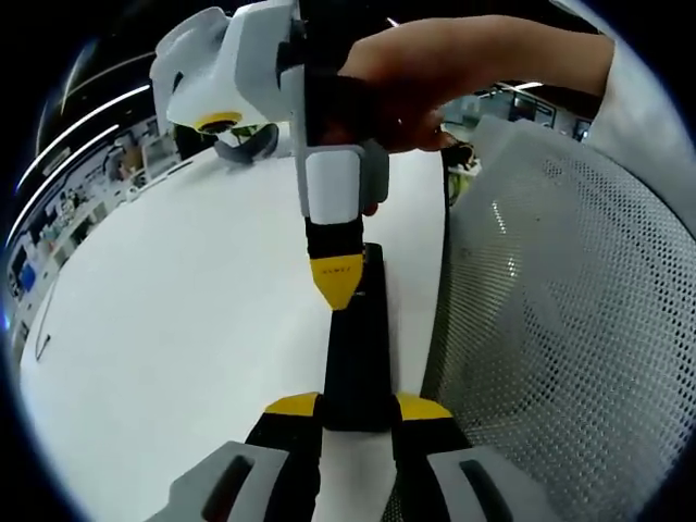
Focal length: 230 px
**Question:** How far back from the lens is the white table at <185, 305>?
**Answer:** About 6.9 in

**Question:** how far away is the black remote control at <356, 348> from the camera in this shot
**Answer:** About 5.3 in

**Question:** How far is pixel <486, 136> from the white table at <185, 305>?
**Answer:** About 56.7 in

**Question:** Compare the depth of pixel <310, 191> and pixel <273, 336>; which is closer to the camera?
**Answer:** Pixel <310, 191>

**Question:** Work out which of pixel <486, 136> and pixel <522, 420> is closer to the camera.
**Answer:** Pixel <522, 420>

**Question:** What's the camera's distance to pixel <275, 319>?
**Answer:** About 6.7 in

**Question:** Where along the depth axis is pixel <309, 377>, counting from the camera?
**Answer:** About 5.4 in

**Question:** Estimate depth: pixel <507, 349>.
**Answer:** About 4.7 in

